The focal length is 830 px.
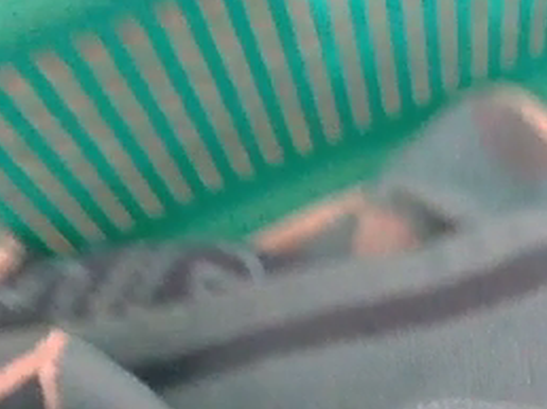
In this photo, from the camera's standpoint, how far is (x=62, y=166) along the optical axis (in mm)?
241

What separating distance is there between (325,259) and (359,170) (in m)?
0.035

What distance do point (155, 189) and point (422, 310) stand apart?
0.092 meters

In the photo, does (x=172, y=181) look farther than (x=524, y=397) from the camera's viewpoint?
Yes

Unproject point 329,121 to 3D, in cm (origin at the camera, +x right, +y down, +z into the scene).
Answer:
(1.8, -2.6, 26.2)

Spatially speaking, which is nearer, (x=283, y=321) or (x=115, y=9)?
(x=115, y=9)

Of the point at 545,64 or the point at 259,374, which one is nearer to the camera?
the point at 259,374

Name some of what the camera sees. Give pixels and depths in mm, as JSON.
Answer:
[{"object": "light blue towel", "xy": [480, 338], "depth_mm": 217}, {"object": "teal basket", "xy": [204, 41], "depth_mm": 219}]

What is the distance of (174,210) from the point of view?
0.273 metres

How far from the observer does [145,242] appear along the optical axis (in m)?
0.262

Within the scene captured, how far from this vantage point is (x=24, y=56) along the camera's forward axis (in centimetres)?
20.5

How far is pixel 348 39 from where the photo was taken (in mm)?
235

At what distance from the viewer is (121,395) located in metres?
0.224

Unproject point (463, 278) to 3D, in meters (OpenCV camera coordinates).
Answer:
(0.053, 0.021, 0.226)

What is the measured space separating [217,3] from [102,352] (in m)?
0.102

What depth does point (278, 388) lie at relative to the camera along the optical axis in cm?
22.9

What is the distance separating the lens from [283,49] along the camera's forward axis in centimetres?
23.0

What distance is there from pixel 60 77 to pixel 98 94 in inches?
0.47
